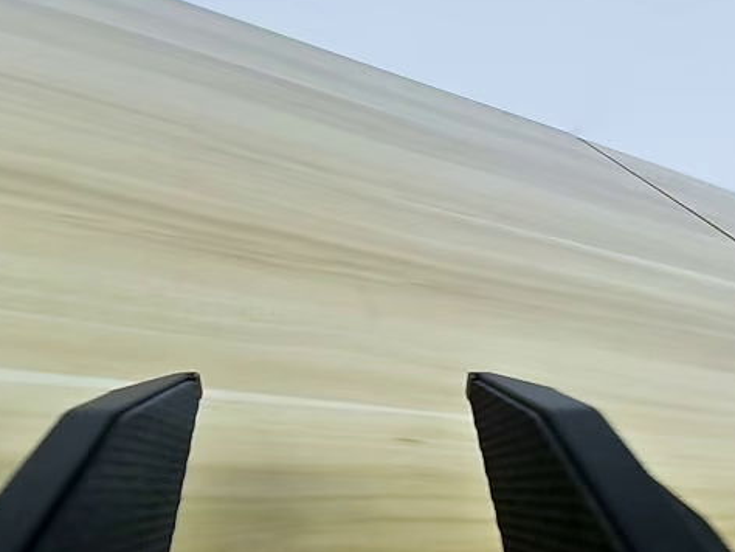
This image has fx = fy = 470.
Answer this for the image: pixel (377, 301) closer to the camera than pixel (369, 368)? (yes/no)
No
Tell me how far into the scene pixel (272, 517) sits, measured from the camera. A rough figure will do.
0.12 metres
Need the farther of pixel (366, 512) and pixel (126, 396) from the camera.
Pixel (366, 512)
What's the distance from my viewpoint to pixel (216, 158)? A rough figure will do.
0.26 metres
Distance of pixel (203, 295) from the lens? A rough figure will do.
0.18 metres
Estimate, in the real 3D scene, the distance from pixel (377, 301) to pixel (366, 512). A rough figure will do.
0.10 metres
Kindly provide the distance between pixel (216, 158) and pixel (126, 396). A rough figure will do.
0.21 metres
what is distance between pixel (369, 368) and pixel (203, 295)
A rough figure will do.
0.07 metres
